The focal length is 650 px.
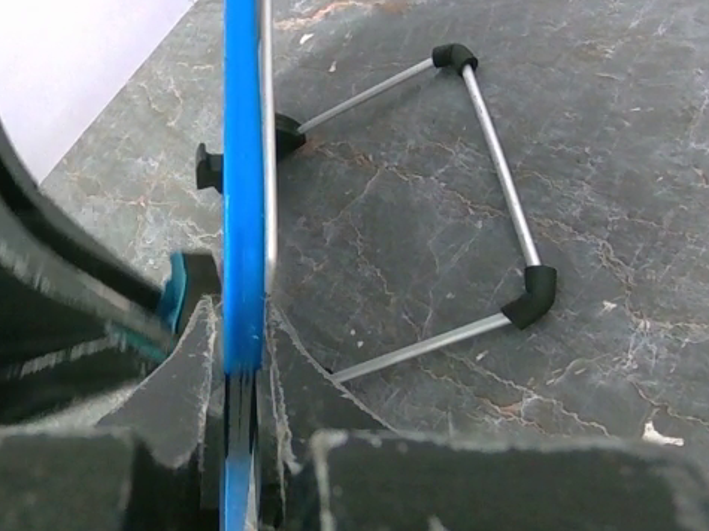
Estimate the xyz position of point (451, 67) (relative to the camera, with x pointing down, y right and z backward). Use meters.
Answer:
(-0.100, 0.047, -0.333)

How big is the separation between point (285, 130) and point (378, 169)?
72 millimetres

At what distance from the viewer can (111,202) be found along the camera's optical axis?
475 mm

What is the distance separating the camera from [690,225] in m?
0.237

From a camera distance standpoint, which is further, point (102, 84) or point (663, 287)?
point (102, 84)

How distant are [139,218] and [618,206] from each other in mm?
310

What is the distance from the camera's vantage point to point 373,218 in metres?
0.317

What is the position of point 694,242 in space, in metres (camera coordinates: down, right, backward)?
(-0.008, 0.111, -0.234)

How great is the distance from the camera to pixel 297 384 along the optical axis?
93mm

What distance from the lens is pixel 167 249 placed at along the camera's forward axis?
1.328ft

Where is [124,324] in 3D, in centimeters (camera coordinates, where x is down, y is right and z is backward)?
(1.9, -7.6, -20.4)

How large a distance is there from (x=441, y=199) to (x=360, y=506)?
27.3 cm

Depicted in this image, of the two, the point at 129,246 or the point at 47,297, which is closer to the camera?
the point at 47,297

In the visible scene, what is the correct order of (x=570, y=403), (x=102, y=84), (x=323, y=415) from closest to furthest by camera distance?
(x=323, y=415) → (x=570, y=403) → (x=102, y=84)

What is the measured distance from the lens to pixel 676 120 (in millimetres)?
256

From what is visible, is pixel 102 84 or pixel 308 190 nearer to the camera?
pixel 308 190

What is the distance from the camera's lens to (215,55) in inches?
19.02

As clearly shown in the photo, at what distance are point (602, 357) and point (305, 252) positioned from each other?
0.498 feet

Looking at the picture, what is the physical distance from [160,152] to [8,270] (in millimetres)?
306

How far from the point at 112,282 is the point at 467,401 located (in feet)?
0.453

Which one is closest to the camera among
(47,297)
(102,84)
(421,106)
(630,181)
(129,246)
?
(47,297)

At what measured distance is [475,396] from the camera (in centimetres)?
25.1

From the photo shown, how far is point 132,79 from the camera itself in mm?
551
